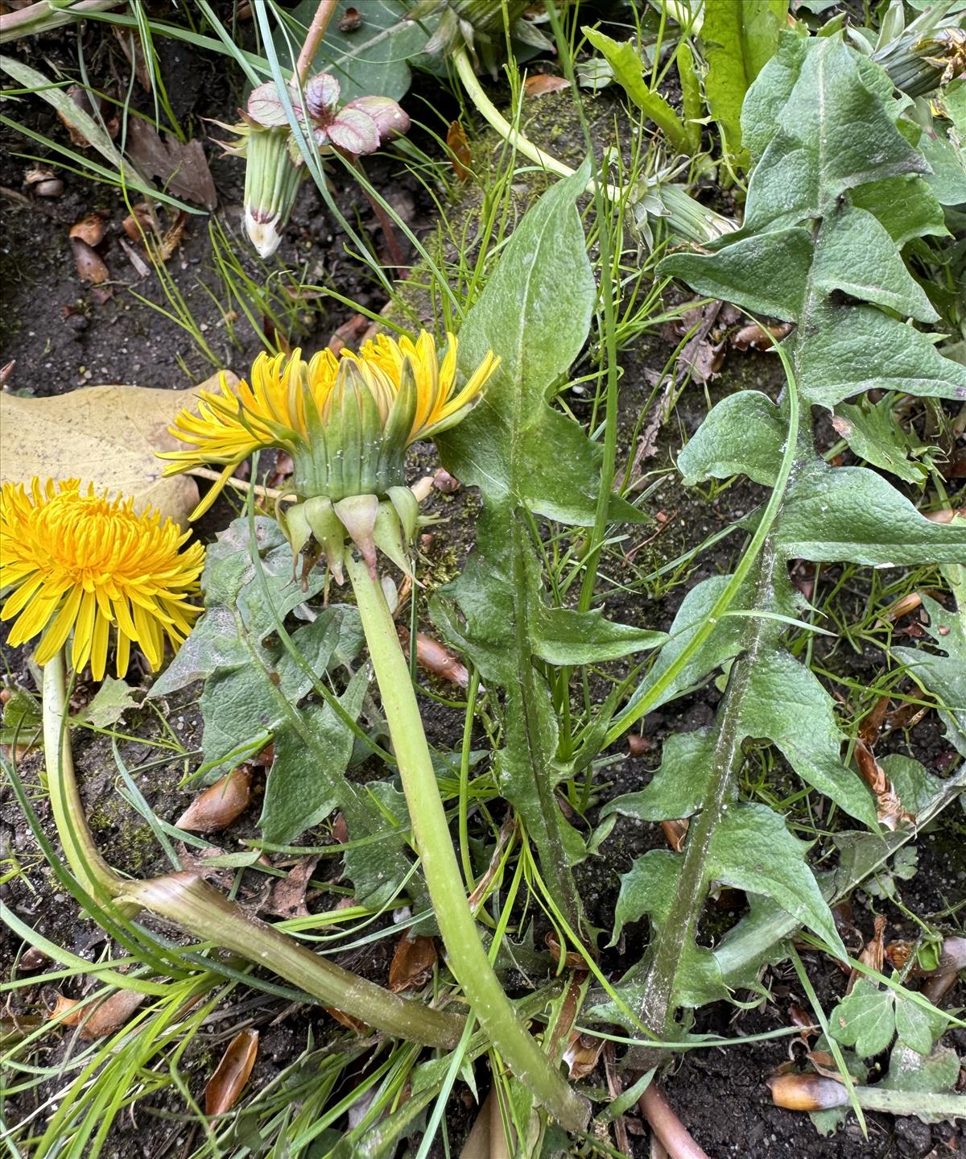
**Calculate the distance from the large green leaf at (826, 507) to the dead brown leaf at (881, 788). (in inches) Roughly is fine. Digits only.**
2

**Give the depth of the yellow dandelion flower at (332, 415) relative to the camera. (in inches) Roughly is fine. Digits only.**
6

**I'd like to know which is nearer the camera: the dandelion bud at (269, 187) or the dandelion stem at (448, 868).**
dandelion stem

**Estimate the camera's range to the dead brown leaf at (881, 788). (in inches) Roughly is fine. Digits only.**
7

